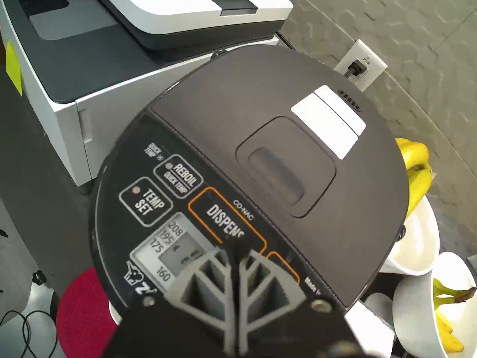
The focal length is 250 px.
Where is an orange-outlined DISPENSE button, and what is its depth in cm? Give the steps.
Position in the image: (214, 212)
Endpoints: (214, 237), (239, 213)
Apparent size = √((239 − 214)² + (237 − 213)²) = 35 px
Actual size ≈ 1.8 cm
Distance = focal length × actual size / apparent size = 250 × 1.8 / 35 = 12.9 cm
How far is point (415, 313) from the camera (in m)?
0.365
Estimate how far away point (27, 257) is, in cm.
97.1
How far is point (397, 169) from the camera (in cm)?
21.0
